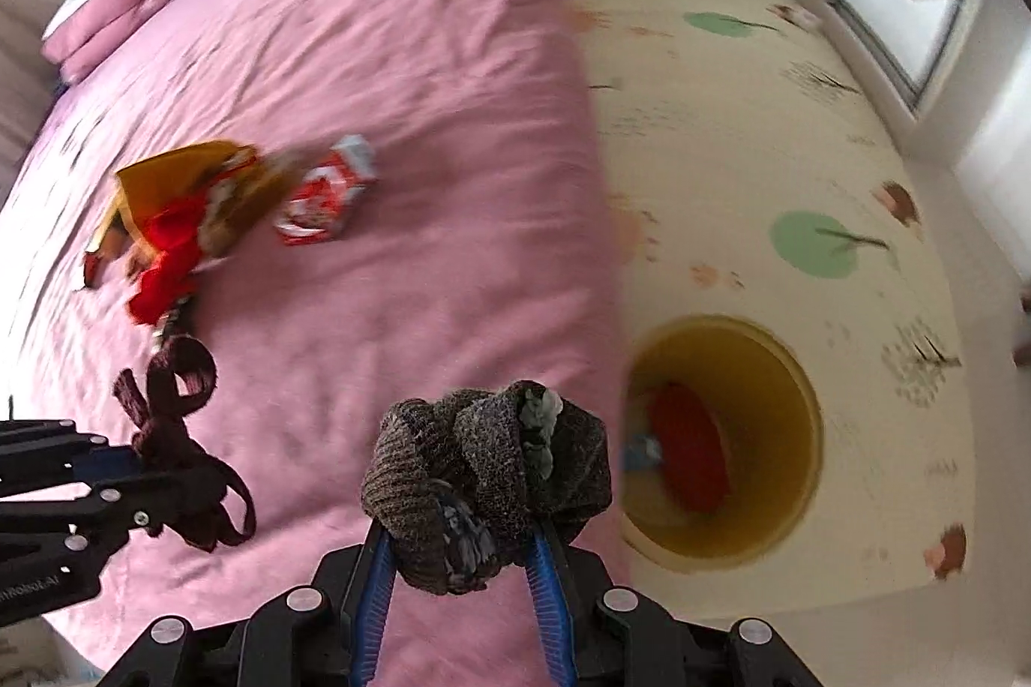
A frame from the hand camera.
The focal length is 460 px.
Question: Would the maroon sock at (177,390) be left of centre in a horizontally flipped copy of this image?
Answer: no

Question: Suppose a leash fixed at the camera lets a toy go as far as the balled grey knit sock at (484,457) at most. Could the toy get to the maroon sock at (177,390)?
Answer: no

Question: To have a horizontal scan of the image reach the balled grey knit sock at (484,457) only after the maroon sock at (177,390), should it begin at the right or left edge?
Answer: left

